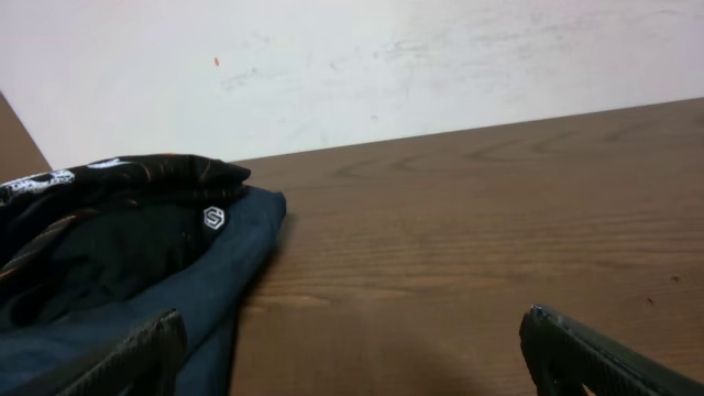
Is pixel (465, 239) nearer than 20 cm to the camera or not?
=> no
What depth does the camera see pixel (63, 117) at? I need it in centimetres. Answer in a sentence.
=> The camera is 59.3 cm from pixel (63, 117).
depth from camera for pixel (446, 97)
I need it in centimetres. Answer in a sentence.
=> It's 57.5 cm away.
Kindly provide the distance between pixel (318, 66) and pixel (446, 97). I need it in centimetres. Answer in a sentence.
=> They're about 20.8 cm apart.
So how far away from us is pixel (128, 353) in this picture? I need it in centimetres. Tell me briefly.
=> Roughly 7.2 cm.
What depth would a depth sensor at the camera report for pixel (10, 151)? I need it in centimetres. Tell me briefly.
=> Roughly 58.2 cm.
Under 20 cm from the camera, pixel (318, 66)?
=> no
